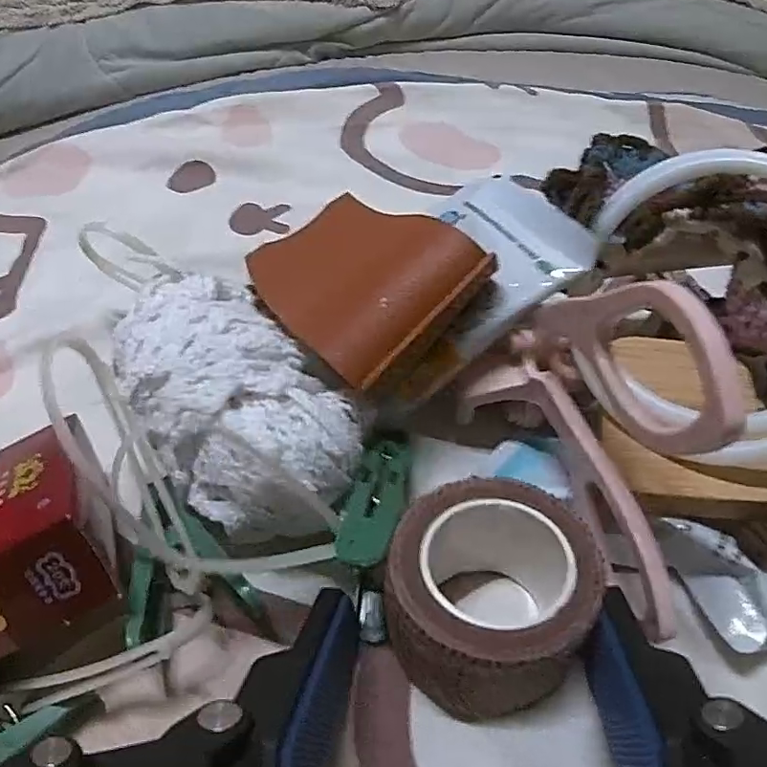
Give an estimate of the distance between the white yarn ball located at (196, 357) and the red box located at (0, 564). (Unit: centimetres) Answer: roughly 6.1 centimetres
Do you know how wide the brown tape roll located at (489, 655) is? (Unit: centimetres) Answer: Around 3.8 centimetres, I'd say.
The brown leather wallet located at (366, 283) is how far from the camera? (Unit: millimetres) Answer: Estimated at 138 millimetres.
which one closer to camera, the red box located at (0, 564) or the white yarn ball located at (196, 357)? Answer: The red box is closer.
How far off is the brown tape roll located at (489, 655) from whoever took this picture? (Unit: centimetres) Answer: Around 9.4 centimetres.
